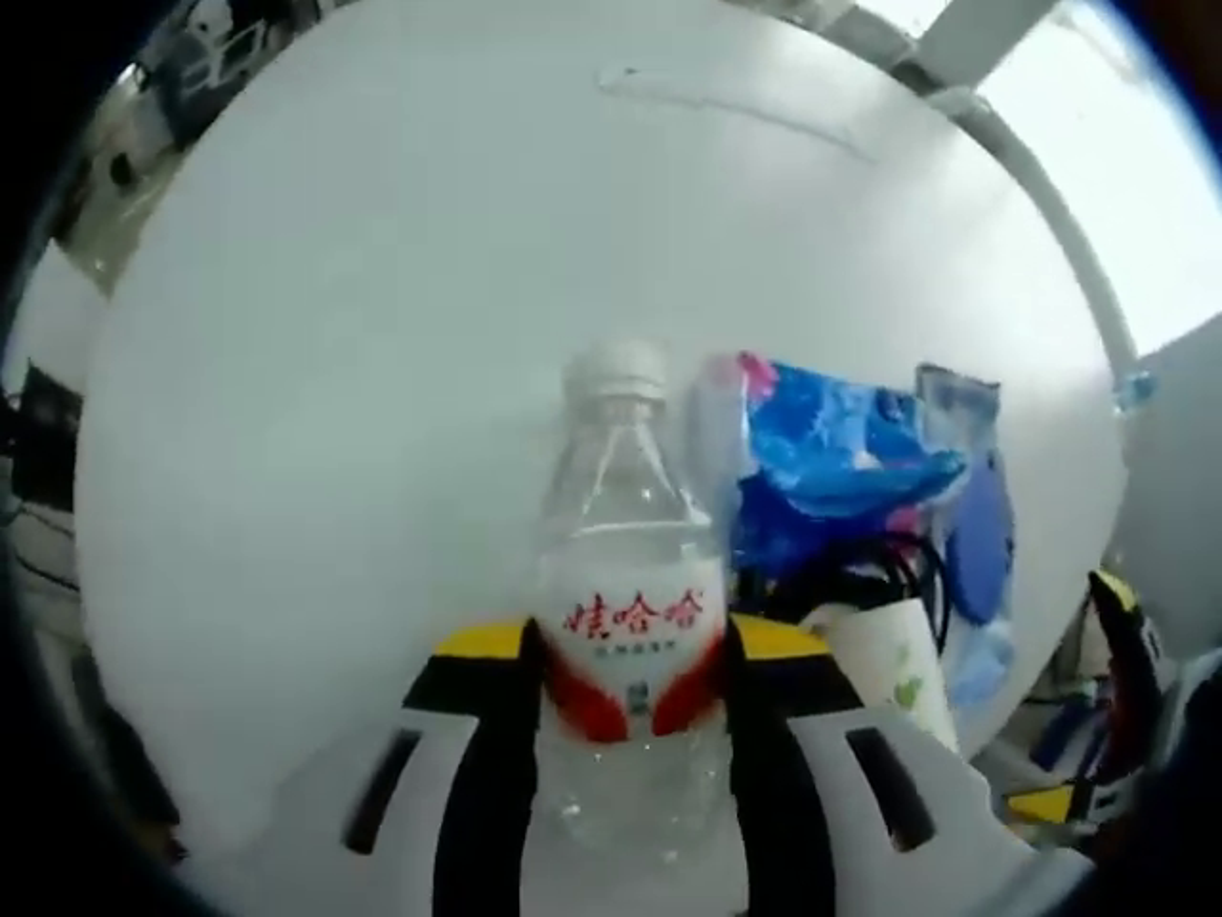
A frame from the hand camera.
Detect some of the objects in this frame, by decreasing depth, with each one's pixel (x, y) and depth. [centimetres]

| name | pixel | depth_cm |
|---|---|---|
| black cable | [827, 575] | 14.6 |
| blue plastic package | [833, 459] | 13.9 |
| white paper cup | [888, 654] | 10.5 |

